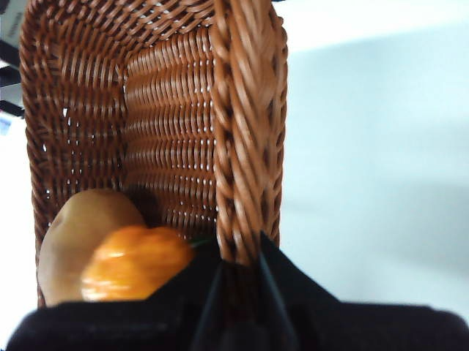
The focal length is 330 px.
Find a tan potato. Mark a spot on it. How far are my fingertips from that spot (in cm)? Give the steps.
Where the fingertips would meet: at (242, 253), depth: about 12.3 cm
Tan potato: at (95, 212), depth: about 18.9 cm
Ahead = object depth - fingertip depth = 18.9 - 12.3 = 6.6 cm
Right of the fingertips: about -8.4 cm
Down from the fingertips: about -0.8 cm
Distance = sqrt(ahead^2 + right^2 + down^2) = sqrt(6.6^2 + (-8.4)^2 + (-0.8)^2) = 10.7 cm
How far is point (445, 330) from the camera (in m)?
0.054
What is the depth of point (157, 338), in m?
0.054
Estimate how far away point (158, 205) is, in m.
0.225
